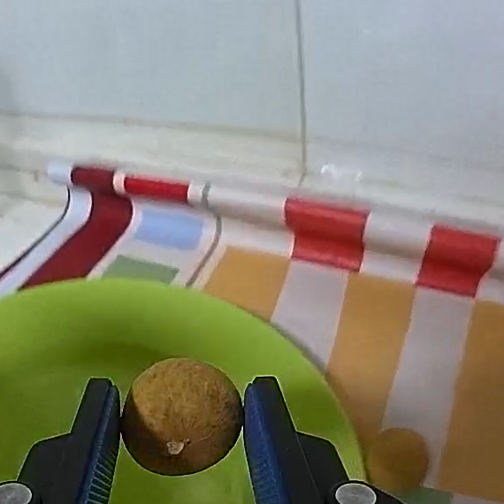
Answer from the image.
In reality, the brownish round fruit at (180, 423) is 1.0in wide.
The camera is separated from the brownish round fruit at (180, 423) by 4.3in.
